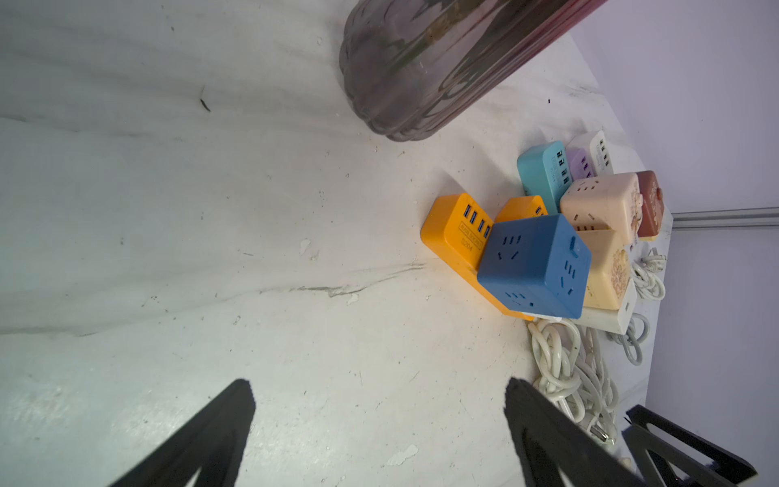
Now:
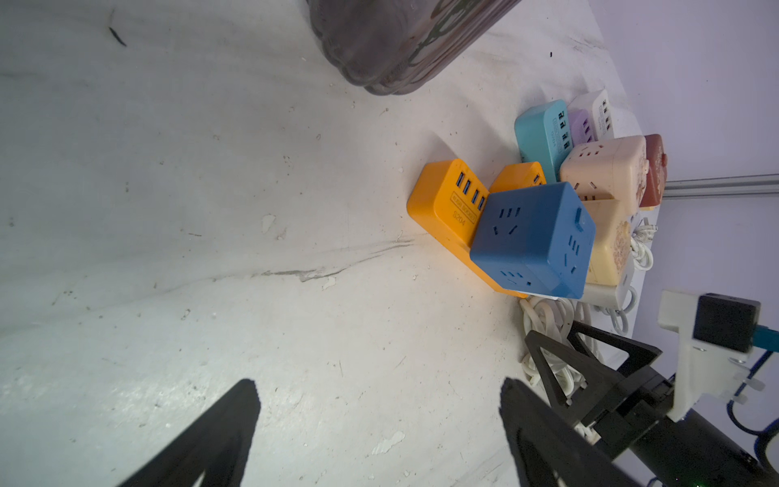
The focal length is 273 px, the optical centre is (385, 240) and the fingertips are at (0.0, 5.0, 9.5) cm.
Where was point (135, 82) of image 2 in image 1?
[213, 137]
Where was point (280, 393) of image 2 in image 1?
[307, 396]
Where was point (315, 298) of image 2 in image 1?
[340, 312]
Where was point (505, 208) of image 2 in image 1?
[508, 236]
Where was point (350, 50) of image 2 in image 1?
[377, 108]
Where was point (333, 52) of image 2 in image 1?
[362, 110]
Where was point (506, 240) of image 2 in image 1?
[509, 264]
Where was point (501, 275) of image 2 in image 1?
[506, 296]
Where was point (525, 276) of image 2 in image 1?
[527, 297]
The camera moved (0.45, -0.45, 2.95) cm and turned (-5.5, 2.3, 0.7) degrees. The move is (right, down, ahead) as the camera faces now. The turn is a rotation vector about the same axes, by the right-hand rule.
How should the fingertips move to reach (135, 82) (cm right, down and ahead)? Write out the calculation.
In image 1: (213, 137)
Lens distortion: small
With the camera's turn undone = (213, 137) rotated by (5.5, -2.3, -0.7) degrees = (188, 105)
Disparity in x = 188 - 135 = 53 px
Pixels from centre = 188 - 385 = -197 px
Depth = (focal length × move right - pixels from centre × move ahead) / disparity = (273 × 0.45 - (-197) × 2.95) / 53 = (122.85 - (-581.15)) / 53 = 704 / 53 = 13.3 cm
Right of the camera ≈ -12.2 cm
Down from the camera ≈ -7.2 cm
From the fingertips = (right, down, depth) - fingertips = (-12.2, -7.2, 13.3) - (0.0, 5.0, 9.5) = (-12.2, -12.2, 3.8) cm
Between the fingers? no
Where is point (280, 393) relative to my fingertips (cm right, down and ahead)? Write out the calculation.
In image 1: (307, 396)
Lens distortion: small
With the camera's turn undone = (307, 396) rotated by (5.5, -2.3, -0.7) degrees = (301, 365)
Disparity in y = 365 - 393 = -28 px
Pixels from centre = 365 - 240 = 125 px
Depth = (focal length × move down - pixels from centre × move ahead) / disparity = (273 × (-0.45) - 125 × 2.95) / (-28) = (-122.85 - 368.75) / (-28) = -491.6 / (-28) = 17.6 cm
Right of the camera ≈ -6.8 cm
Down from the camera ≈ 9.3 cm
From the fingertips = (right, down, depth) - fingertips = (-6.8, 9.3, 17.6) - (0.0, 5.0, 9.5) = (-6.8, 4.3, 8.1) cm
Between the fingers? no
